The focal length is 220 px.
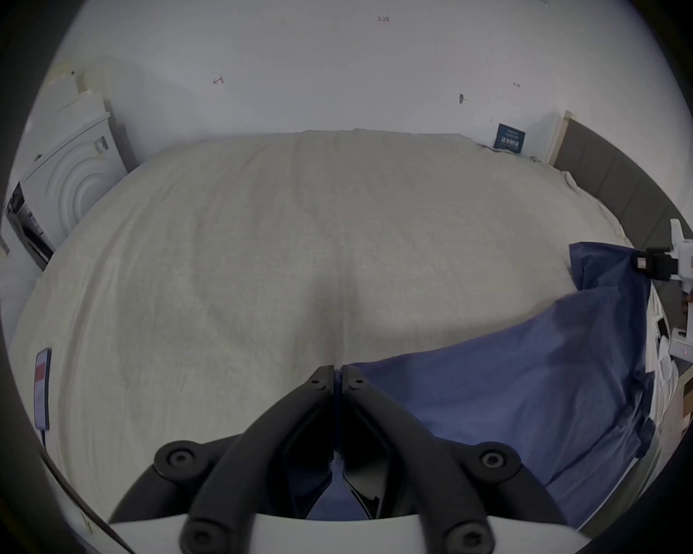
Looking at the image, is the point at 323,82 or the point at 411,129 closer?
the point at 323,82

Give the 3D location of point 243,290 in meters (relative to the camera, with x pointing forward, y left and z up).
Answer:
(0.245, 0.122, -0.016)

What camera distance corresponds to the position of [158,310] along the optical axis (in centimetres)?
21.8

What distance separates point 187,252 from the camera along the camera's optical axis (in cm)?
27.8

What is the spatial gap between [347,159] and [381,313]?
1.349ft

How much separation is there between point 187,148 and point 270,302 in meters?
0.89

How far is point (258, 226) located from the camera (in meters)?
0.32

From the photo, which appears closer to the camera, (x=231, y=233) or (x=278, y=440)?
(x=278, y=440)

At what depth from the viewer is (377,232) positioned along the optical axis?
31.2 cm

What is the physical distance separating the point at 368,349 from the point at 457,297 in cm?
12.9

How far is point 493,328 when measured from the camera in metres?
0.23

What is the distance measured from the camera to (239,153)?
541mm

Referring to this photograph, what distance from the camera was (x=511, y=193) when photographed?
43.4 cm

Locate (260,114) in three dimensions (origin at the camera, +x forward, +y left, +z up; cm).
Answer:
(69.7, 34.1, 65.8)

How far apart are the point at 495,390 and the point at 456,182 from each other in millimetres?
438

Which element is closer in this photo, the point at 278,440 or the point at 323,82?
the point at 278,440

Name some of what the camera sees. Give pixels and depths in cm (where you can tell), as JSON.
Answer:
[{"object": "phone", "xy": [41, 388]}, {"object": "blue cloth", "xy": [510, 396], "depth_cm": 15.8}]

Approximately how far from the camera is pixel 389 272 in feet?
0.88
